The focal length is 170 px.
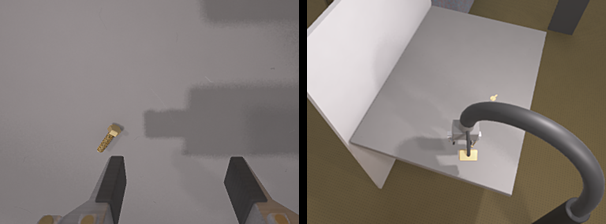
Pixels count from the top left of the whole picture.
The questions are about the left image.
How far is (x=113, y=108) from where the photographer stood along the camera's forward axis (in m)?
0.141

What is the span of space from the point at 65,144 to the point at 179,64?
118 millimetres

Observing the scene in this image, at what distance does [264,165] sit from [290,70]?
10.5 centimetres

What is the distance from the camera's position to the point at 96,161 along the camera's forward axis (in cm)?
17.0

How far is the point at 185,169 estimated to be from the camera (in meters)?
0.177

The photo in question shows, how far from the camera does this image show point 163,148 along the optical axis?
0.533ft

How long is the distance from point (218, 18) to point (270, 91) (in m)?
0.073

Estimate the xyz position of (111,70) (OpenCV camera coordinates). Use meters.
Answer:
(-0.026, -0.030, 0.125)

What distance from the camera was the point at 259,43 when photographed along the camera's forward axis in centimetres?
11.5

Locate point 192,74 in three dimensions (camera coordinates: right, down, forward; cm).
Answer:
(3.2, -2.8, 12.6)

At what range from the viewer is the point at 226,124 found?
0.489 ft

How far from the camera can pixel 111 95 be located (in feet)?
0.443

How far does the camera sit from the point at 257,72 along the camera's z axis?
0.125 m

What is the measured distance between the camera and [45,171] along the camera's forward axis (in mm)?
175

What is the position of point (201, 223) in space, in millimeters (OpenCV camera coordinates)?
(72, 154, 232)

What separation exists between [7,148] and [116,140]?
0.303 feet
